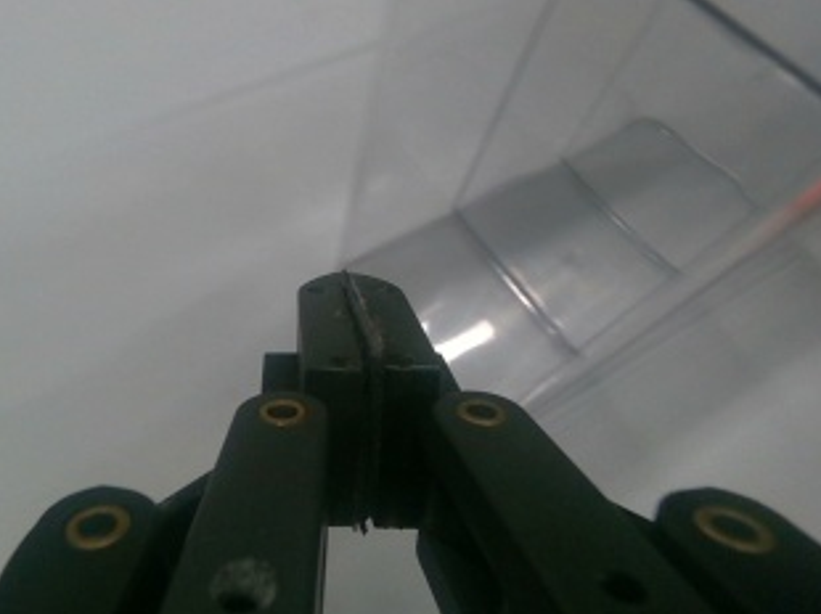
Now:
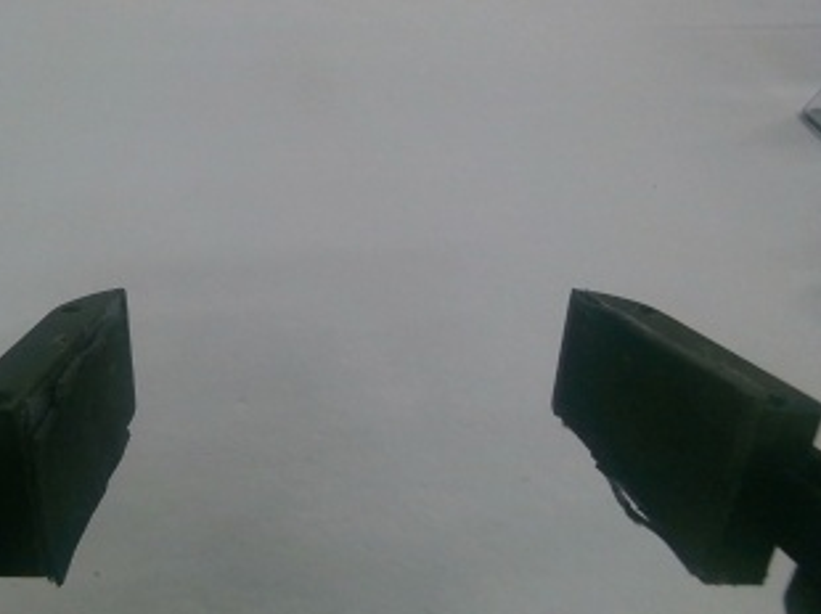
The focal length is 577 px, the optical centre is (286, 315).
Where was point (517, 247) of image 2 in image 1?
out of view
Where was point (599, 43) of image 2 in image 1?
[40, 196]
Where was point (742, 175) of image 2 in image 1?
hidden
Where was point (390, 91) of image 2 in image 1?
out of view
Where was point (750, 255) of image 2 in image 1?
out of view
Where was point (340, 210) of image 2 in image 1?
out of view
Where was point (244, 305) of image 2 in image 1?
out of view
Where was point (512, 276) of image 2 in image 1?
out of view
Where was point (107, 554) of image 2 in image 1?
out of view
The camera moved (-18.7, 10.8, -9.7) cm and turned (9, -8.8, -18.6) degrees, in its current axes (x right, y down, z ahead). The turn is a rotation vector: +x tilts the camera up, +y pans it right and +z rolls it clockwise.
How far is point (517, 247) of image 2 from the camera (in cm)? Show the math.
In image 1: out of view, so can't triangulate
Estimated depth: about 19.0 cm
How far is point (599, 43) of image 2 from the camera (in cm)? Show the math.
In image 1: (40, 196)
Lens distortion: small
Corrected for the turn = (40, 196) rotated by (-9, 8.8, 18.6) degrees = (175, 237)
Parallax in x = 175 - 599 = -424 px
Pixels from centre = 175 - 286 = -111 px
Depth = (focal length * move right - pixels from centre * move ahead) / parallax = (577 * (-18.7) - (-111) * (-9.7)) / (-424) = (-10789.9 - 1076.7) / (-424) = -11866.6 / (-424) = 28.0 cm
